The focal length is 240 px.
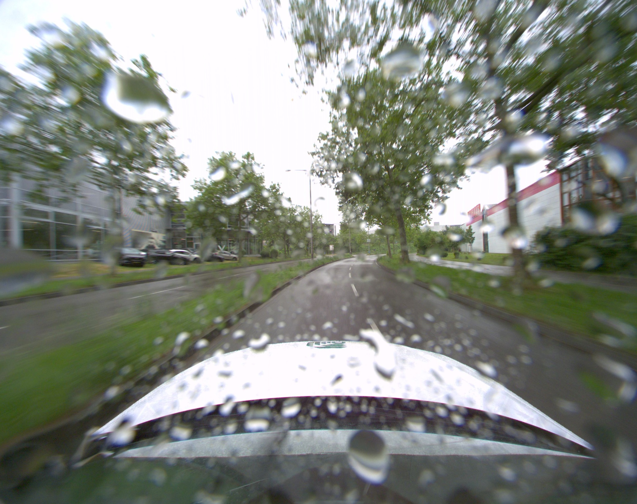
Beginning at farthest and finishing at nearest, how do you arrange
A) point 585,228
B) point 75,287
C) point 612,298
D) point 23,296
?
point 585,228
point 75,287
point 23,296
point 612,298

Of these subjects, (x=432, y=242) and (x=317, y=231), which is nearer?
(x=432, y=242)

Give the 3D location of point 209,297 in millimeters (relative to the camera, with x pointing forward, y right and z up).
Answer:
(6636, -3157, -1283)

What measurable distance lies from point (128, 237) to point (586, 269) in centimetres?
4239

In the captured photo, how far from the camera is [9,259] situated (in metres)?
16.6

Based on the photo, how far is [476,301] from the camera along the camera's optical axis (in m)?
6.60

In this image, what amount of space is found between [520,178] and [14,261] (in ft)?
96.4

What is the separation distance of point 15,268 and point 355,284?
20.6 m

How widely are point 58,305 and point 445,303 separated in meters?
11.6

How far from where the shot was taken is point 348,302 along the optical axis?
7157 millimetres

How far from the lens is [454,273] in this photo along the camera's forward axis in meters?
12.4

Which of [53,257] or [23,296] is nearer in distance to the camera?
[23,296]

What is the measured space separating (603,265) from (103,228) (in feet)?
135

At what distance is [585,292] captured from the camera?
6.34m

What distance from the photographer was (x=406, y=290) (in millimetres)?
9192

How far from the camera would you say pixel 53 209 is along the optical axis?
70.2ft

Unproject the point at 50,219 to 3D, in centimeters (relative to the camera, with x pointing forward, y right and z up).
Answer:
(2110, -2415, 270)

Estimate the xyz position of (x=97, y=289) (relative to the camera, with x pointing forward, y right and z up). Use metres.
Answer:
(10.19, -9.65, -1.62)

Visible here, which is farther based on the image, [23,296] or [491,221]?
[491,221]

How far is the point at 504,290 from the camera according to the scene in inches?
285

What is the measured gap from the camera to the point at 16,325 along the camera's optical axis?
526cm

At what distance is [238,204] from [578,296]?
27.3 metres

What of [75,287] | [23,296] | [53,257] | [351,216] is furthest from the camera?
[351,216]
